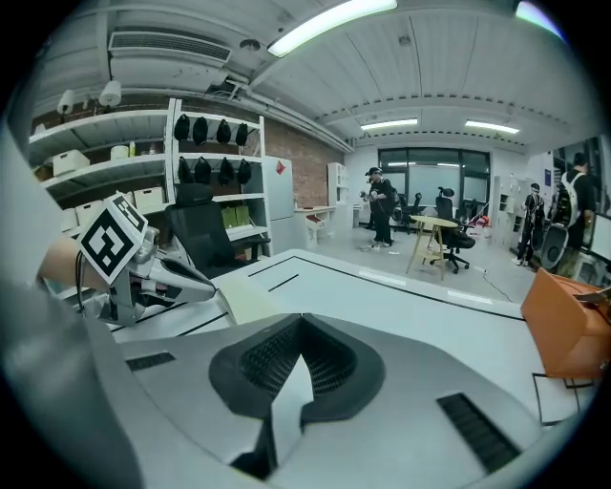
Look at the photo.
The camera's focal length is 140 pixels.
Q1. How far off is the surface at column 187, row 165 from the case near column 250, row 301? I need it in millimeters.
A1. 1409 millimeters

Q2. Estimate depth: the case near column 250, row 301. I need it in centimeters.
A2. 17.9 centimeters

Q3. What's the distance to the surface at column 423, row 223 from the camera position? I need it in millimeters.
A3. 1496 millimeters

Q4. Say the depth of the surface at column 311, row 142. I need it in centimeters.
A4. 315.8 centimeters

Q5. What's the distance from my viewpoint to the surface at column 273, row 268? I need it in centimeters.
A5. 32.4 centimeters

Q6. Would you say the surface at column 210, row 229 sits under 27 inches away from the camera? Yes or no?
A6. no

